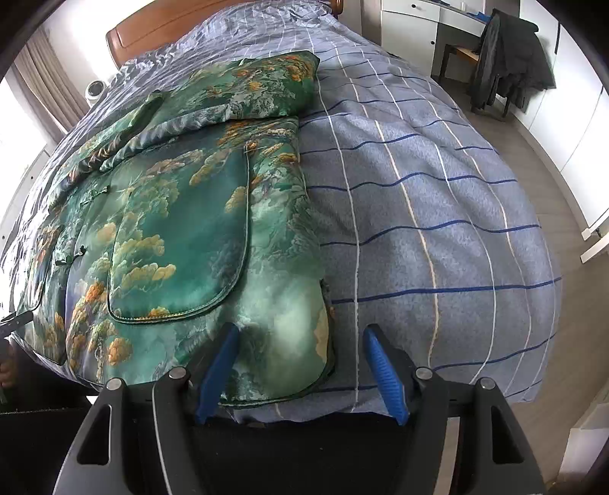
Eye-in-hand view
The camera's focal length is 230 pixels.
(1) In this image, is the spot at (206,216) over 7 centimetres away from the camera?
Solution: Yes
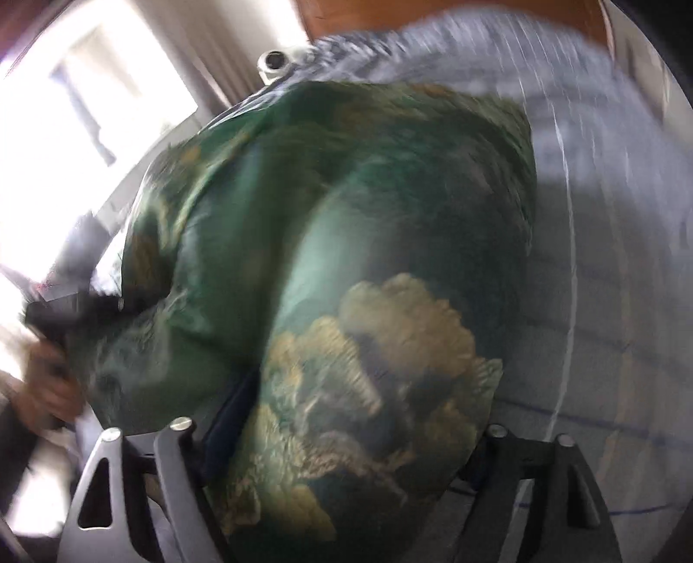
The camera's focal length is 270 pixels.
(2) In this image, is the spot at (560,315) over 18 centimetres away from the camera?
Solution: No
